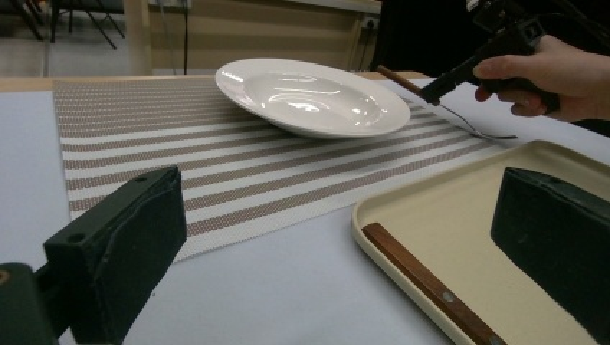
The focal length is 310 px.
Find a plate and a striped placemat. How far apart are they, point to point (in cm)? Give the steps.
Plate: pixel (312, 98), depth ≈ 39.8 cm
Striped placemat: pixel (216, 166), depth ≈ 25.0 cm
Offset across the image ≈ 12.1 cm
Depth offset = 39.8 − 25.0 = 14.8 cm
Total distance = √(offset across the image² + depth offset²) = √(12.1² + 14.8²) = 19.1 cm
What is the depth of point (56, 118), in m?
0.265
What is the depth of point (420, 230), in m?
0.226
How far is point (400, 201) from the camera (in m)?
0.250
